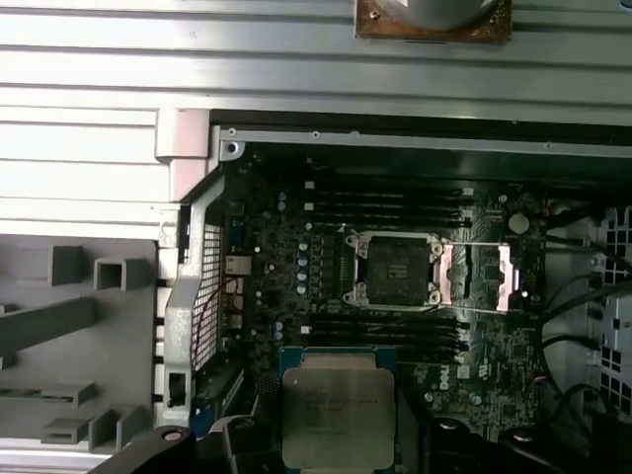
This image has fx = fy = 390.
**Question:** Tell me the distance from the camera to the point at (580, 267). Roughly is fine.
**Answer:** Roughly 39 cm.

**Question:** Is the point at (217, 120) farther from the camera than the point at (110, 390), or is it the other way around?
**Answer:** The point at (110, 390) is further away.

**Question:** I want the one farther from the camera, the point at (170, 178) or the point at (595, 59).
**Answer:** The farther one is the point at (595, 59).

